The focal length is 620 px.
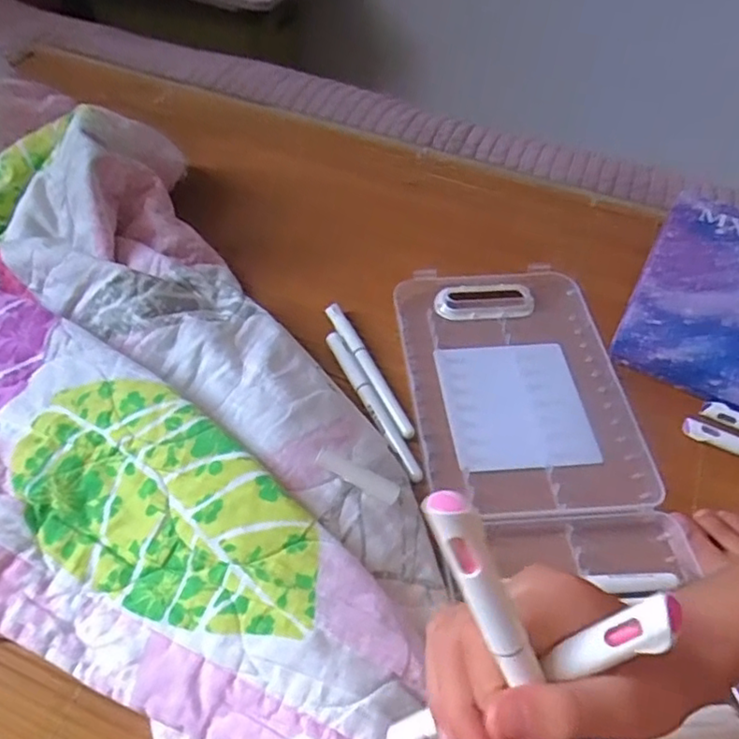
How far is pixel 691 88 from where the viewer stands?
490mm

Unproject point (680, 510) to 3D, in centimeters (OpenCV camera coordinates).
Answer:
(21.1, 9.6, 42.1)

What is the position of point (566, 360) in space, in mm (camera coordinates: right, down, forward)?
(155, -7, 488)

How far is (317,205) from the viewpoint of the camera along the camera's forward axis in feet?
1.890

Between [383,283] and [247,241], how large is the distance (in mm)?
133

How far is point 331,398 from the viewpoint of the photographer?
1.397ft

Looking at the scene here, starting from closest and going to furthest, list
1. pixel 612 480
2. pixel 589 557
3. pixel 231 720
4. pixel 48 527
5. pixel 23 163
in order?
pixel 231 720 → pixel 48 527 → pixel 589 557 → pixel 612 480 → pixel 23 163

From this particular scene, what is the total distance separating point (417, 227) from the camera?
0.577m

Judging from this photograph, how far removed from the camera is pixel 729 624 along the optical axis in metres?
0.232

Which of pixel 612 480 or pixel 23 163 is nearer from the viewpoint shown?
pixel 612 480

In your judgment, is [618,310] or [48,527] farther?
[618,310]

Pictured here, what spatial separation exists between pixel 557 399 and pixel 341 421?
16.7 centimetres

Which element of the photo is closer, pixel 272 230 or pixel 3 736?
pixel 3 736

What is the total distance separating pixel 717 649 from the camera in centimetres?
22.2

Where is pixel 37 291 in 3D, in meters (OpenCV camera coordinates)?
(-0.243, -0.057, 0.453)

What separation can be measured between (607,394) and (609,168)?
261 mm

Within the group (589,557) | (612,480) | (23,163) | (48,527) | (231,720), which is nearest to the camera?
(231,720)

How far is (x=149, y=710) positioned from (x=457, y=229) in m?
0.446

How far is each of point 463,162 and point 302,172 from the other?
0.162m

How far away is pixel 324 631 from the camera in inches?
11.61

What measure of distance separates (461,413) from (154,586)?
9.32 inches

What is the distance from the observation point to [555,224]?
0.575 m

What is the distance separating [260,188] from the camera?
0.592m
